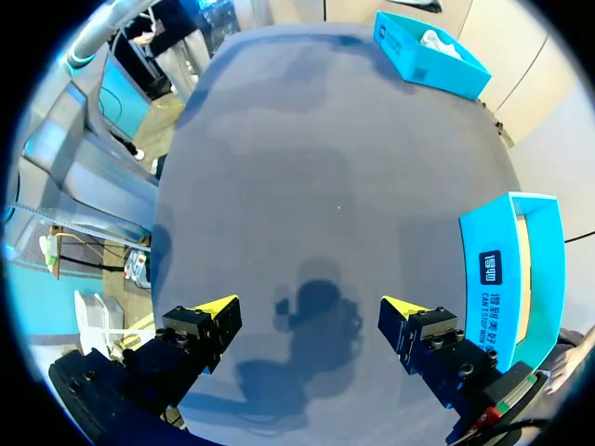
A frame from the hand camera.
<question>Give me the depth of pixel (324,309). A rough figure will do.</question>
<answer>29 cm</answer>
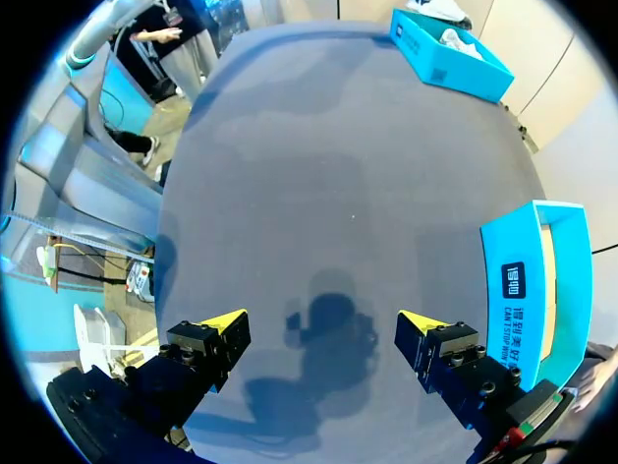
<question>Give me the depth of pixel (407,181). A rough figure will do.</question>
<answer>32 cm</answer>
